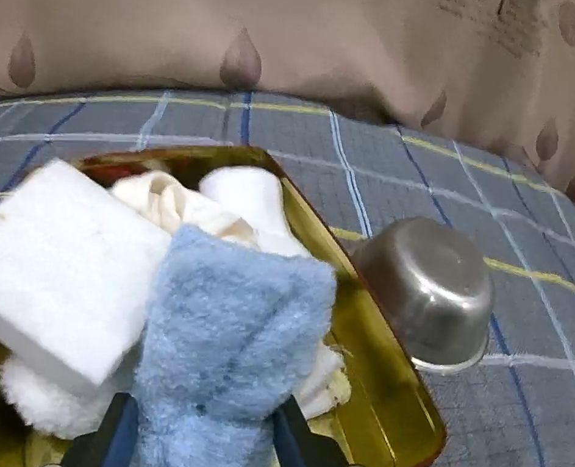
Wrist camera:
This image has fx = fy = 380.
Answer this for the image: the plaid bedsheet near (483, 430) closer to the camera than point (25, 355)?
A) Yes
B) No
B
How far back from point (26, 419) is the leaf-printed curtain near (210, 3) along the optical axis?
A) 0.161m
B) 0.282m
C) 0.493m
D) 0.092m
B
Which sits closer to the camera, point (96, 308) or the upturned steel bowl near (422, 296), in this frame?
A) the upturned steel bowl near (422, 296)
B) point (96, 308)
B
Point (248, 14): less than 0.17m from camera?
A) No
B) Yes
A
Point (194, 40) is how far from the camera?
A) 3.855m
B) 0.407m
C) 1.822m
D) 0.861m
B
